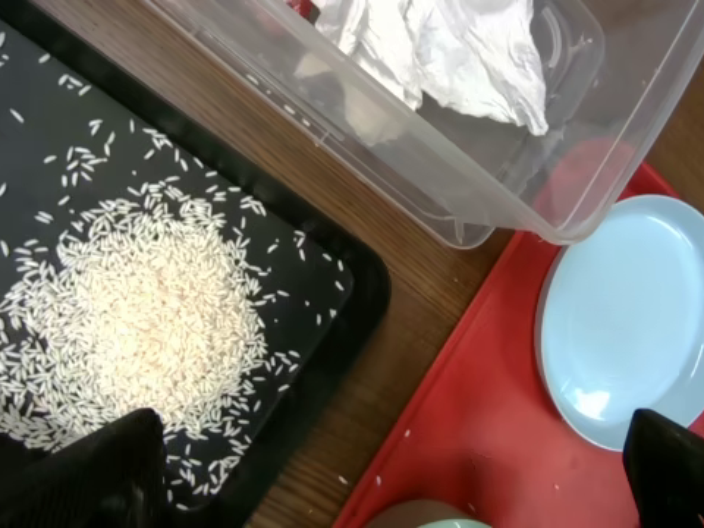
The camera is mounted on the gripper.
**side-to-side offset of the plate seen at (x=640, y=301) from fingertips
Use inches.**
7.2 in to the right, more or less.

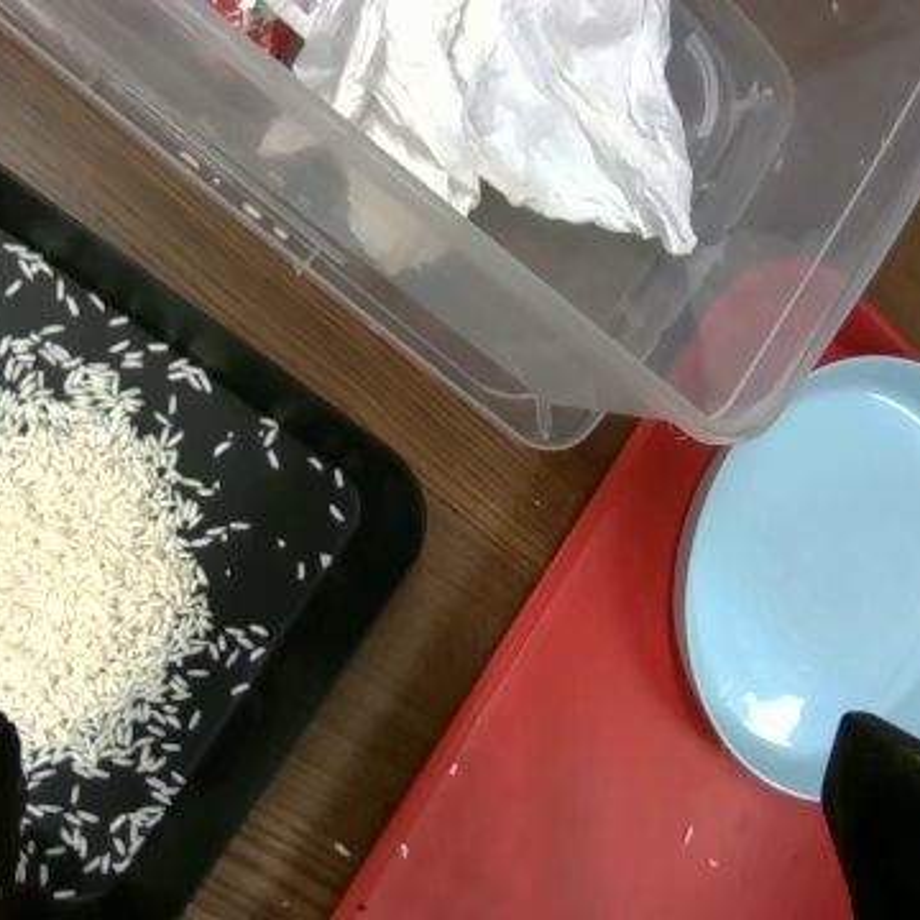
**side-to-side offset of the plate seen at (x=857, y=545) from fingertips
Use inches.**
7.3 in to the right, more or less.

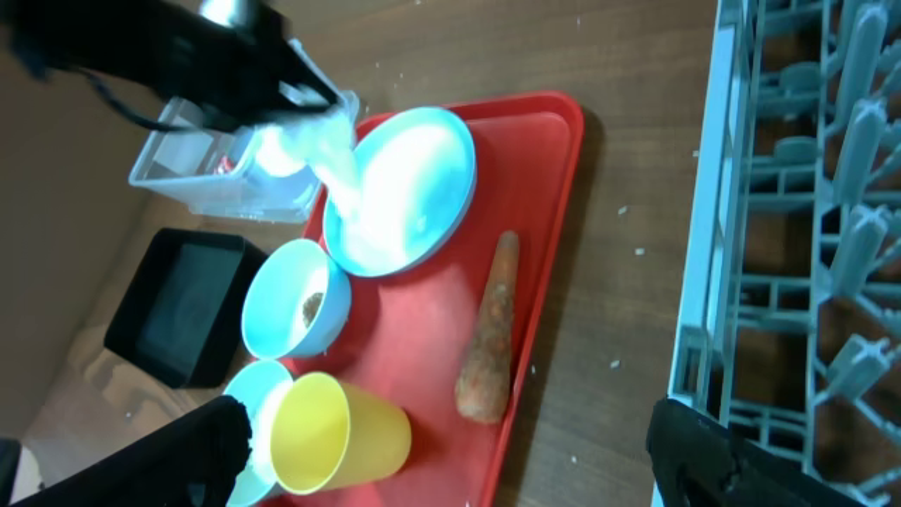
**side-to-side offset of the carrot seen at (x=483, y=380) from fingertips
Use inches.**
0.9 in to the right, more or less.

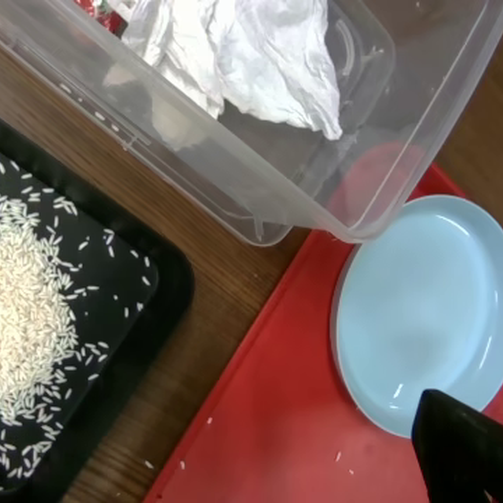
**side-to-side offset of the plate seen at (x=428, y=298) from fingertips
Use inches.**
7.2 in to the right, more or less.

